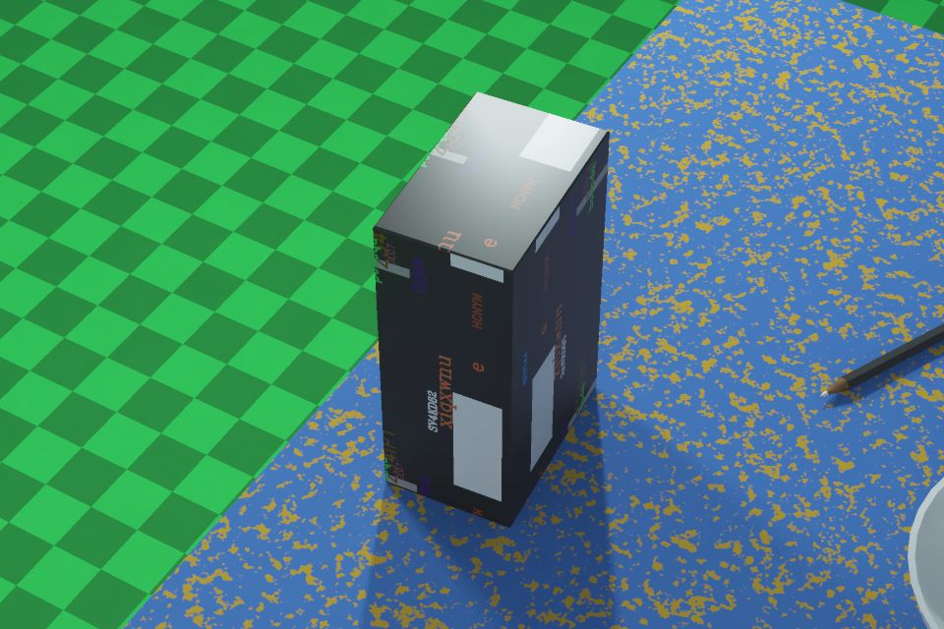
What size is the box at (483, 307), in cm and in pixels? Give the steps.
True span ≈ 18.8 cm
Edges: (473, 514), (495, 97)
Span in pixels = √((495 − 473)² + (514 − 97)²) = 418 px
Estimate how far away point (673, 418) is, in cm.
101.3
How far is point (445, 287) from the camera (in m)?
0.88
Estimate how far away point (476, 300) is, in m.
0.87
